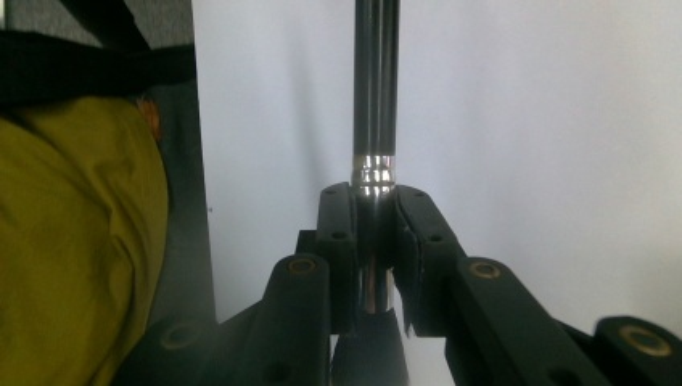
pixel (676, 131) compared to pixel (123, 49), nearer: pixel (676, 131)
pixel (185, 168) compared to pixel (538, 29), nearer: pixel (538, 29)
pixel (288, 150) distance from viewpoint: 210 mm
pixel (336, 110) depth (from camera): 212 mm
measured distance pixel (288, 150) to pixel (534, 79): 153 mm
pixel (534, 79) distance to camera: 207 mm
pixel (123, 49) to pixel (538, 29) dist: 469 mm
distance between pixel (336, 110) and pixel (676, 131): 194 mm
